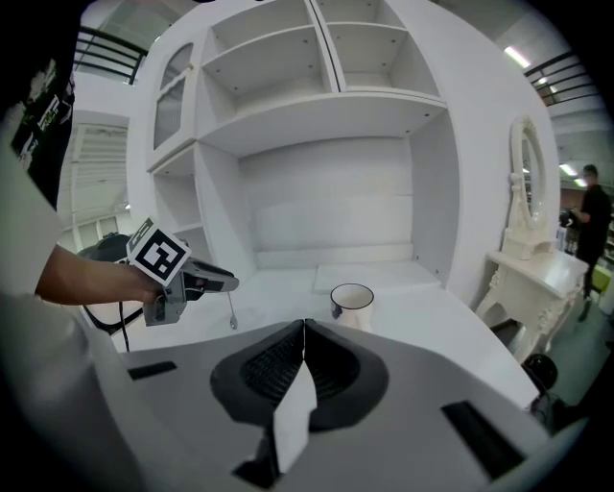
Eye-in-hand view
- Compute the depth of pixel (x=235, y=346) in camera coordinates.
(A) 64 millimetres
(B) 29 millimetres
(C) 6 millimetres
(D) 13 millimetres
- (A) 64 millimetres
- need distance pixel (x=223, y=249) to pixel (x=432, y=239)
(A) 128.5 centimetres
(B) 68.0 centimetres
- (B) 68.0 centimetres
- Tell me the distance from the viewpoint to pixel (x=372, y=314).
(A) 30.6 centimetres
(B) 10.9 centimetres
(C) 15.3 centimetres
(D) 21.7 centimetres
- (A) 30.6 centimetres
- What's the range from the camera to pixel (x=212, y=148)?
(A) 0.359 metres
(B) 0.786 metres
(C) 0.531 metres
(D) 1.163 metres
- (A) 0.359 metres
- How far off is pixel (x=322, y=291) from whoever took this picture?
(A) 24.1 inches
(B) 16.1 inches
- (B) 16.1 inches
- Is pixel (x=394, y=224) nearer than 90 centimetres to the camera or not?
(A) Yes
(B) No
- (A) Yes
